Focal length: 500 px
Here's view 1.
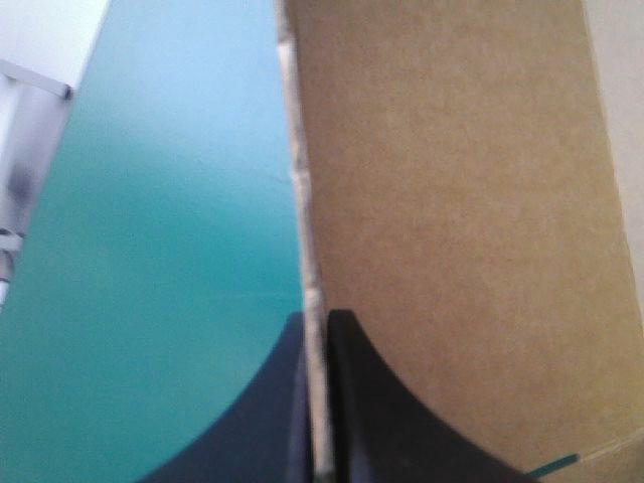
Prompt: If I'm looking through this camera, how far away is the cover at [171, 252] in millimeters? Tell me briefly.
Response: Looks like 401mm.

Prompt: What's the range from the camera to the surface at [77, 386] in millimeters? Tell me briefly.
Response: 437mm.

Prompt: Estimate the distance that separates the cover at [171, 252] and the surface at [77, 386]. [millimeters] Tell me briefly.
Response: Straight line: 154mm.

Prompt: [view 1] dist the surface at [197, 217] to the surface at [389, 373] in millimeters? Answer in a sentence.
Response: They're about 324mm apart.

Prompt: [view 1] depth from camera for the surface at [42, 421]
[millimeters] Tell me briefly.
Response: Somewhere near 454mm.

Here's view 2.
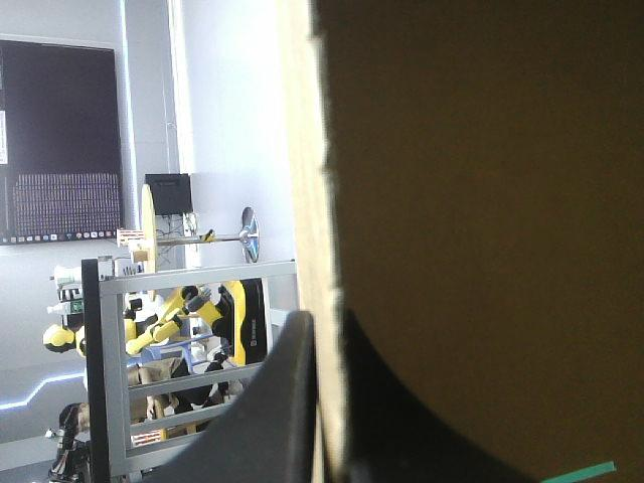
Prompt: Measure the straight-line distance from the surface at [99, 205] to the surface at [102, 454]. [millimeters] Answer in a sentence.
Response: I get 3542mm.

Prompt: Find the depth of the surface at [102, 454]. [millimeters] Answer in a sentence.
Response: It's 1538mm away.

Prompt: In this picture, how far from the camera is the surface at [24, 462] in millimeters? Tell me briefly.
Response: About 3986mm from the camera.

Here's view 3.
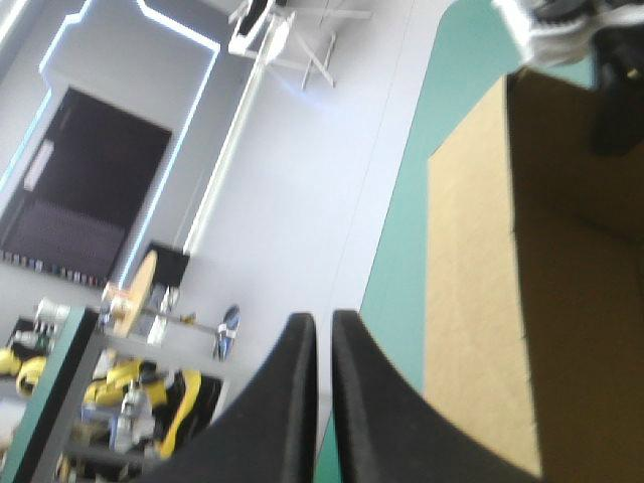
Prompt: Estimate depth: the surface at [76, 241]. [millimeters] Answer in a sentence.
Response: The surface at [76, 241] sits about 4695mm away.

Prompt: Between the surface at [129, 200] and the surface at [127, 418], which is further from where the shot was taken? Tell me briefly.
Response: Looks like the surface at [129, 200].

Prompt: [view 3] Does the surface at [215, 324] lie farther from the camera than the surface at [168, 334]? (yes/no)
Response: No

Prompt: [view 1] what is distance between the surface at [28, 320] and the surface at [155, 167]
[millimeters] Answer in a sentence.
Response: It's about 203mm.

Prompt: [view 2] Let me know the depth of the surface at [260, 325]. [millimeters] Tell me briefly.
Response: Close to 3358mm.

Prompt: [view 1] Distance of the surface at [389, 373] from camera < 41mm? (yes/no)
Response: No

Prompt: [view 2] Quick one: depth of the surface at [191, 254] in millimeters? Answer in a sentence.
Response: I'd estimate 4640mm.

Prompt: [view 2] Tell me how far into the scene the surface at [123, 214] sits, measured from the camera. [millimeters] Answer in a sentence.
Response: It's about 4753mm away.

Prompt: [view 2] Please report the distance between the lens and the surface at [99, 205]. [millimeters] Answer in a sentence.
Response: I'd say 4689mm.

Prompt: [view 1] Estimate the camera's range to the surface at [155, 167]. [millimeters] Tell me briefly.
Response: Roughly 416mm from the viewpoint.

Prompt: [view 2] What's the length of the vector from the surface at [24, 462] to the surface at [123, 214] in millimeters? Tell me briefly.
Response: 2171mm or so.

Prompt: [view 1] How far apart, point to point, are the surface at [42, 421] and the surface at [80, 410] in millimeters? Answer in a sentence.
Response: The distance is about 51mm.

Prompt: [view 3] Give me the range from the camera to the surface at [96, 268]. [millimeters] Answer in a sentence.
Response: It's roughly 4743mm from the lens.

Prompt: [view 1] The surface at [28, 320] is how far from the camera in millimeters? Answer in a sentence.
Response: I'd estimate 473mm.

